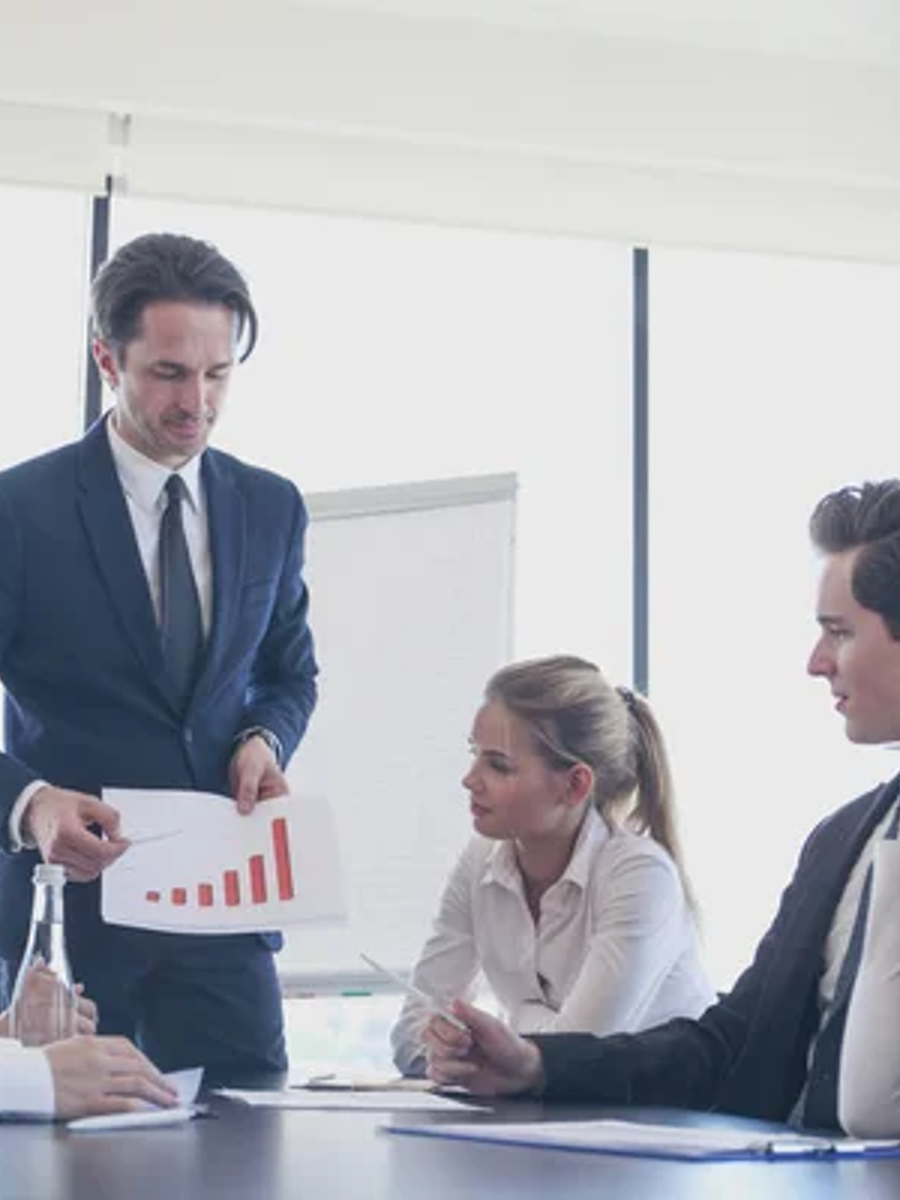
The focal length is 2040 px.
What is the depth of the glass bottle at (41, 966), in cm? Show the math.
Opposite edges: (51, 863), (41, 1045)
Real span ≈ 15.9 cm
Span in pixels = √((51 - 41)² + (1045 - 863)²) = 182 px
Depth = focal length × real span / span in pixels = 2040 × 15.9 / 182 = 178.2 cm
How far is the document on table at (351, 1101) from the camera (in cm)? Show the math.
Opposite edges: (227, 1099), (471, 1103)
Real span ≈ 21.3 cm
Span in pixels = √((471 - 227)² + (1103 - 1099)²) = 244 px
Depth = focal length × real span / span in pixels = 2040 × 21.3 / 244 = 178.1 cm
